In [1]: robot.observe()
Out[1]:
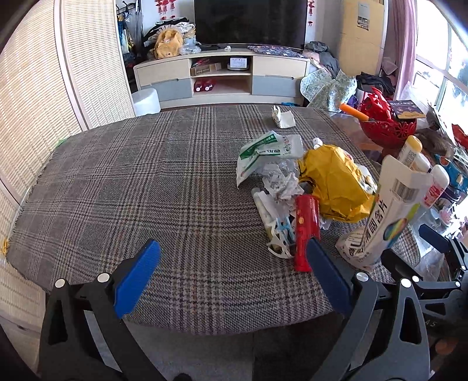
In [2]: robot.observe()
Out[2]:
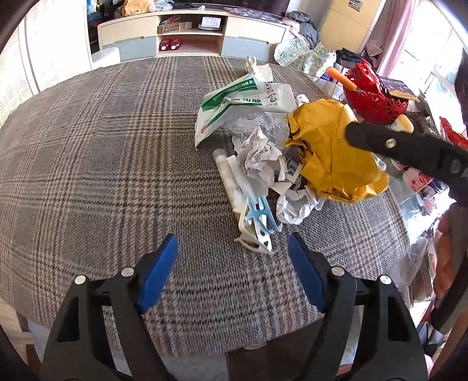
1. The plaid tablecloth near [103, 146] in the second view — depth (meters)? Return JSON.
{"result_m": 0.177}
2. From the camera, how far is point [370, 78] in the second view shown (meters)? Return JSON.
{"result_m": 0.309}
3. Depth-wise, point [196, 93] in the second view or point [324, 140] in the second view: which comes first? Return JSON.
{"result": "point [324, 140] in the second view"}
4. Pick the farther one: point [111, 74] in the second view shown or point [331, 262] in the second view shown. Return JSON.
{"result": "point [111, 74] in the second view shown"}
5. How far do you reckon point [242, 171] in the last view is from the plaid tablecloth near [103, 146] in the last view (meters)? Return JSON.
{"result_m": 0.175}
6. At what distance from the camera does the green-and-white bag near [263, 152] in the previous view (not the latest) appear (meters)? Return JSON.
{"result_m": 0.255}
